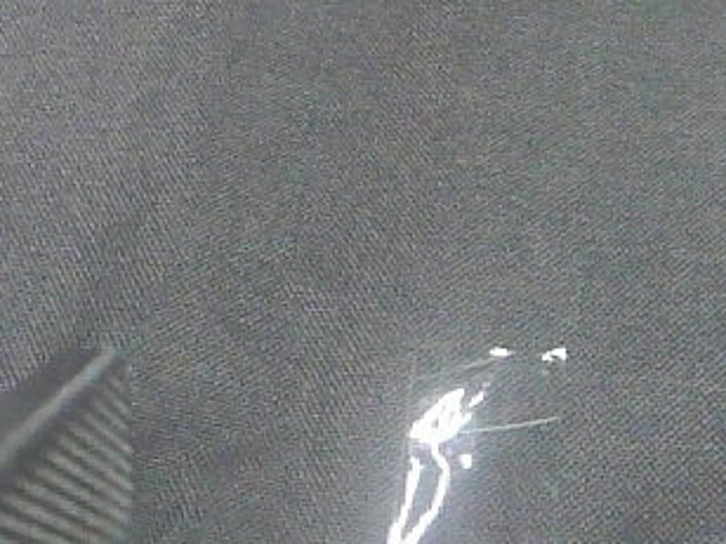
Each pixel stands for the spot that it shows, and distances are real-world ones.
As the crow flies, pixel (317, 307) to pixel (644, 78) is 14 centimetres.
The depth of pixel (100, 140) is 40 centimetres.
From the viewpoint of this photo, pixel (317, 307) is 37 centimetres away.
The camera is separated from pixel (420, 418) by 35 centimetres.
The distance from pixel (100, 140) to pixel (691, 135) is 20 centimetres.
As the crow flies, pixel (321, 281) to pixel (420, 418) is 5 centimetres.
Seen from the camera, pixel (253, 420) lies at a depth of 35 centimetres.
